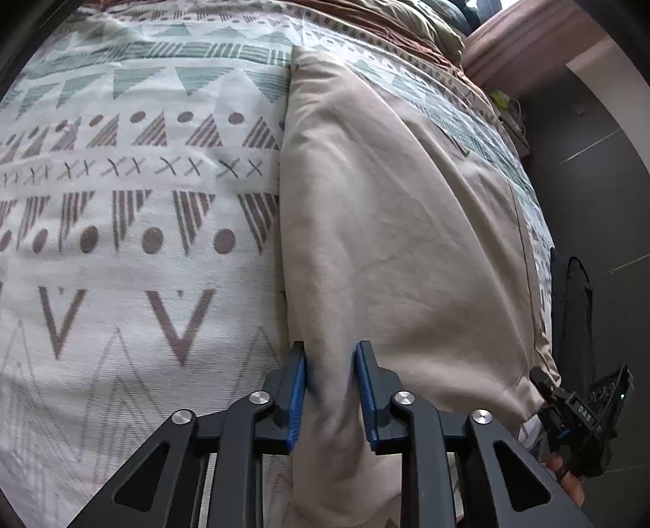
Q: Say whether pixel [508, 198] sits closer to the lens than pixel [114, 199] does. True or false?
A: False
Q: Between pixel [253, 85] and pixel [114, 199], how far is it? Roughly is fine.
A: 171mm
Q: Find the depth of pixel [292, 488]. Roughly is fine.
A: 104mm
